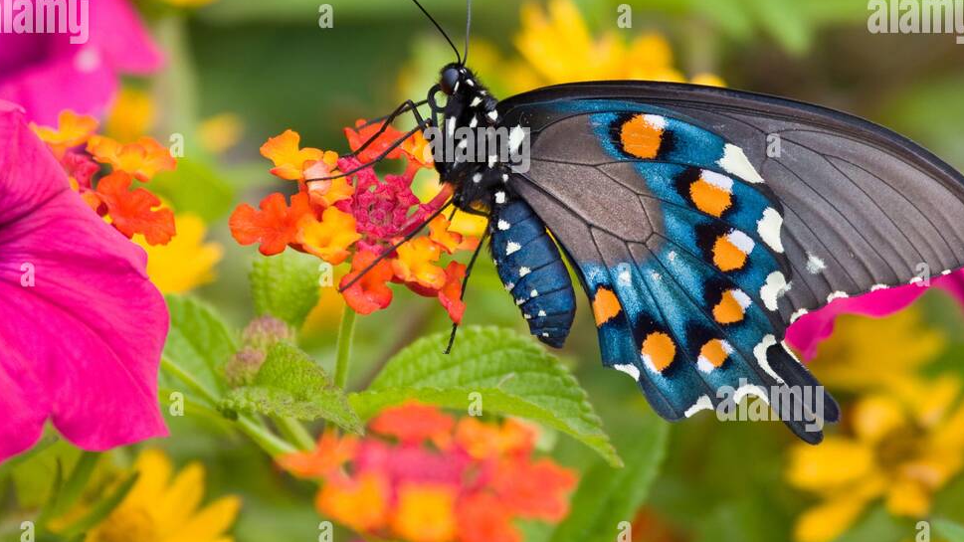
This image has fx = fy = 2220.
Question: Is the magenta flower @ (22, 32) more distant from the camera than 20 centimeters? Format: JSON
Answer: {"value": true}

Question: Need the closer of the butterfly @ (690, 221) and the orange lantana cluster @ (438, 484) to the camera. Format: JSON
Answer: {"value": "orange lantana cluster"}

Question: Guess how far the green leaf @ (493, 379) is from the lens. In centimeters, please. A rough figure will do. Format: JSON
Answer: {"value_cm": 22}

Question: nearer the camera? the spot at pixel (780, 342) or the spot at pixel (117, 40)
Format: JSON
Answer: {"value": "spot at pixel (780, 342)"}

Question: How far is the spot at pixel (129, 363) from me, looking through this camera? In centimeters, please. A rough figure will do. Format: JSON
Answer: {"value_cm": 21}

Question: So how far away from us is the spot at pixel (859, 233) in this picture? In centimeters, please. A rough figure will do. Format: JSON
Answer: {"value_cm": 23}

